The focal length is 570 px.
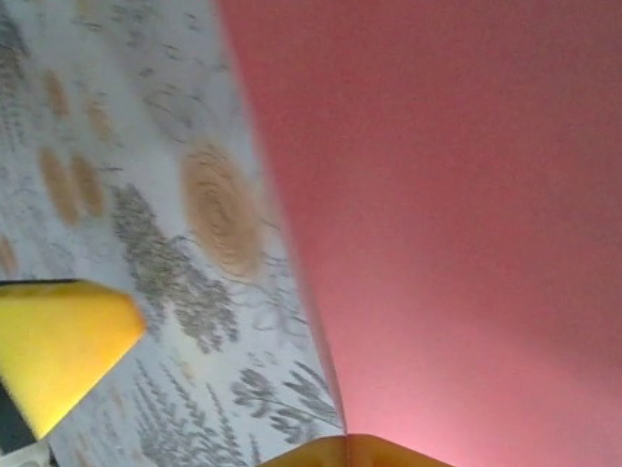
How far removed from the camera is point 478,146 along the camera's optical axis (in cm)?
9.6

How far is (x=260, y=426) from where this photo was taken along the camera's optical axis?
0.659ft

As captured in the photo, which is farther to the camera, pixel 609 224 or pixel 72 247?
pixel 72 247

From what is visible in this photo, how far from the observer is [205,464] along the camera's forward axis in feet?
0.856

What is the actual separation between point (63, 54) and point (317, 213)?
0.141 m

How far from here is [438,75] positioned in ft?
0.321

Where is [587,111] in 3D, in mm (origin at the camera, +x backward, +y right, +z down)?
(-81, 40, -18)

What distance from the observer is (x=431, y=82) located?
100 mm

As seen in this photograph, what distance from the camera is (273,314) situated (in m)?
0.167

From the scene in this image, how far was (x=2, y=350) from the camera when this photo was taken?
199 mm

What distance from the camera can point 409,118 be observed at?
0.106 meters

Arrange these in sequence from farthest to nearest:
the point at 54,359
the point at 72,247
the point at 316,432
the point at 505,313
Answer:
1. the point at 72,247
2. the point at 54,359
3. the point at 316,432
4. the point at 505,313

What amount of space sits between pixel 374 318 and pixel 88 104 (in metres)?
0.147

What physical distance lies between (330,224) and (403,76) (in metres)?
0.042

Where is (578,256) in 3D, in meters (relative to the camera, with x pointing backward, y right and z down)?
(-0.089, 0.043, 0.004)

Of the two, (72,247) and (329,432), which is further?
(72,247)

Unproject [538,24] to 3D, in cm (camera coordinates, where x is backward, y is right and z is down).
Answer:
(-8.2, 3.3, -3.1)

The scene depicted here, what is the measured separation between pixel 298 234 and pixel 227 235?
0.116 ft

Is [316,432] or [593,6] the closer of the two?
[593,6]

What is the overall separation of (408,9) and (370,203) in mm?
40

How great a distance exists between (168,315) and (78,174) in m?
0.077

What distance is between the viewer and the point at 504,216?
0.318 ft

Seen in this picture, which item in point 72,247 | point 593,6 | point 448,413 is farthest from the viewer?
point 72,247
